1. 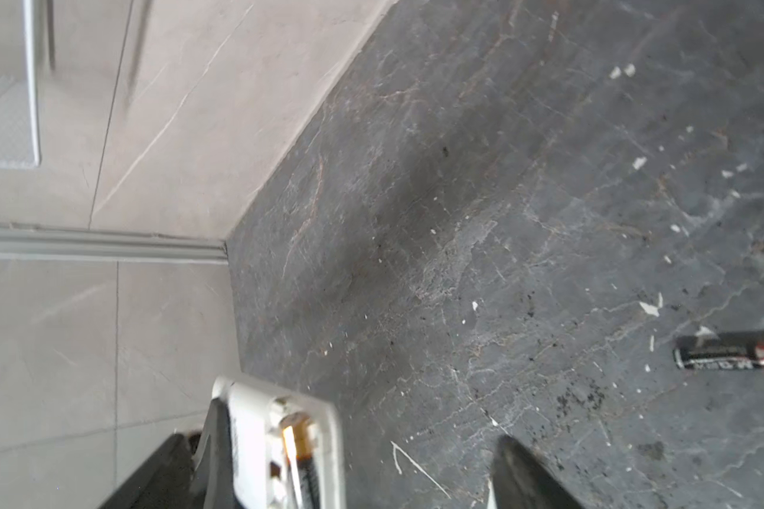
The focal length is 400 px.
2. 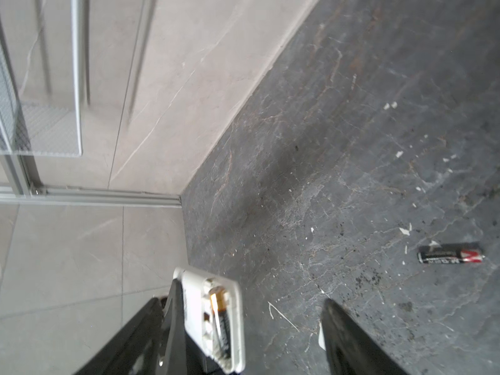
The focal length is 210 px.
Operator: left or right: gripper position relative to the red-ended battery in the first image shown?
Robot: left
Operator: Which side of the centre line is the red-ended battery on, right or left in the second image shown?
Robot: right
